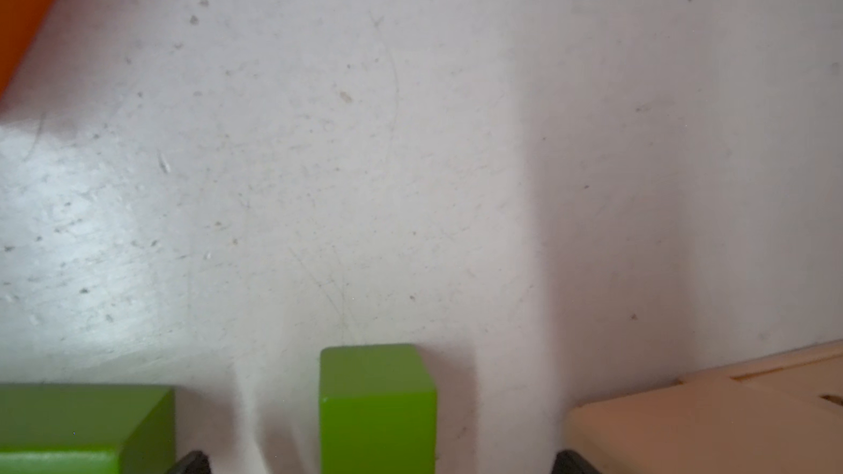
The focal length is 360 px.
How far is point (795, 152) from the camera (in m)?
0.13
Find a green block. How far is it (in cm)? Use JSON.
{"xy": [376, 446], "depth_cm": 9.2}
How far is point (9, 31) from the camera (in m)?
0.08
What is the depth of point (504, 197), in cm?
11.6
